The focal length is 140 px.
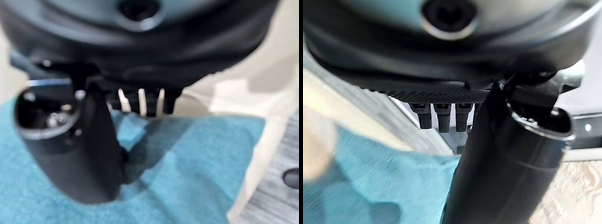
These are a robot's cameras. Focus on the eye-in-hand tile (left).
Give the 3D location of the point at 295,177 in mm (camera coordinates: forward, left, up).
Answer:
(451, -472, -212)

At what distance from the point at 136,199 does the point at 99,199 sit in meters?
0.02

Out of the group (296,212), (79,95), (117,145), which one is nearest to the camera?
(79,95)

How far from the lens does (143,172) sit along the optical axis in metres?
0.10

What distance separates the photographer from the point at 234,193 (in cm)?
10.6

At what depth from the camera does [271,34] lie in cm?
13.2

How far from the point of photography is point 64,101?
0.215 feet

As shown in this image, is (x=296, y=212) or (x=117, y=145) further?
(x=296, y=212)

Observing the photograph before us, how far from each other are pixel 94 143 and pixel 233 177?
10.4cm

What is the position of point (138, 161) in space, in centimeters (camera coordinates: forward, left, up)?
(10.2, 0.8, -3.6)

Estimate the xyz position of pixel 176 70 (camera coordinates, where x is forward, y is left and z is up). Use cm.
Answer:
(6.2, -1.2, 1.8)

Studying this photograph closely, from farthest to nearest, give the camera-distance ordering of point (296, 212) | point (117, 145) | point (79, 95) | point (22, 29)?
point (296, 212) > point (117, 145) > point (79, 95) > point (22, 29)

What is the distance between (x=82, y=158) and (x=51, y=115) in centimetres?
2.4

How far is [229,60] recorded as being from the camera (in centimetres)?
5.9

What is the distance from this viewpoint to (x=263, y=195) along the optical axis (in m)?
0.50

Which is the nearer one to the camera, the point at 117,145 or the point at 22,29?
the point at 22,29

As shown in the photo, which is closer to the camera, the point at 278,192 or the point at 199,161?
the point at 199,161

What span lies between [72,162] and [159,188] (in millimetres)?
54

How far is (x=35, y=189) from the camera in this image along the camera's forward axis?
87mm

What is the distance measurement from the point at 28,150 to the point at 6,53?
456 millimetres

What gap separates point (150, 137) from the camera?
0.12m

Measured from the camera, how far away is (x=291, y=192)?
459 mm

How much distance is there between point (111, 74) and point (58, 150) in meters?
0.04
